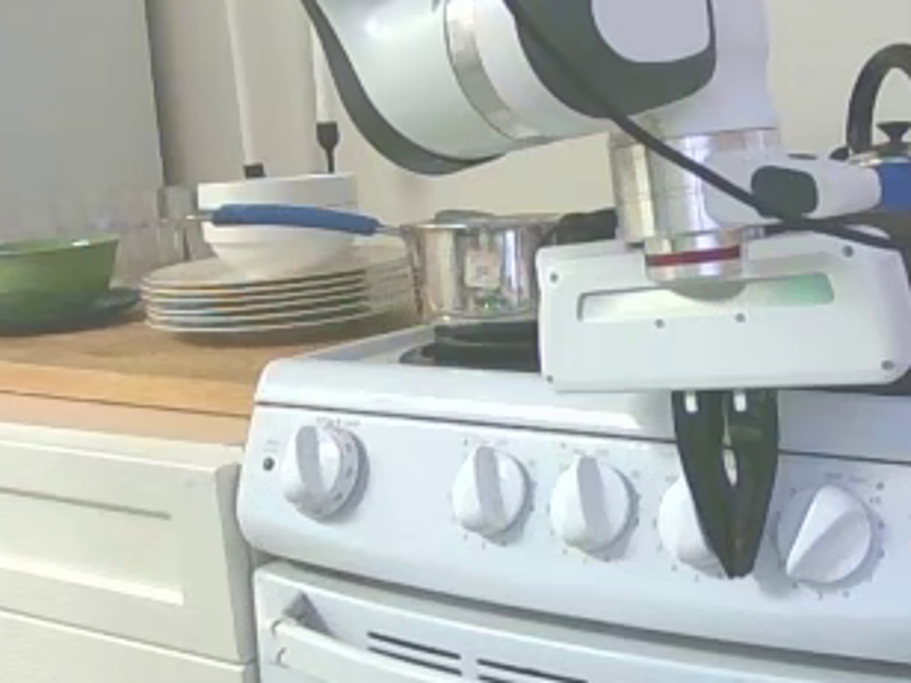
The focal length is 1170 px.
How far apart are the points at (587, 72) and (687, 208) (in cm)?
10.1
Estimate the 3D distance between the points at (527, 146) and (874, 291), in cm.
17.0
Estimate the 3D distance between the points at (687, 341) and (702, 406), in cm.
3.5
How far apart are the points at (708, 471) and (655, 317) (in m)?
0.08
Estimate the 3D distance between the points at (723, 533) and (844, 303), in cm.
14.0
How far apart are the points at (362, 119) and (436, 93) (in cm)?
5.9
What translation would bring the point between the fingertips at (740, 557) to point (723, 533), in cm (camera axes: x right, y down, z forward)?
-1.0, -1.4, -0.9
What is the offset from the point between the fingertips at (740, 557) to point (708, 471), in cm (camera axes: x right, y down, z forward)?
-1.7, -4.6, -0.8
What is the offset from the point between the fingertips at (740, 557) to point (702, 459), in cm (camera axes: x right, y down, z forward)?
-2.0, -5.1, -0.7
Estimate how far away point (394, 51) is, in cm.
52.9
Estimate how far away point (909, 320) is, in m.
0.55
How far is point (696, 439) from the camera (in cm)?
59.6
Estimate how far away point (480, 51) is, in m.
0.49
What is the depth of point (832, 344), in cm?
54.6
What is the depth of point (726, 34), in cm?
54.8
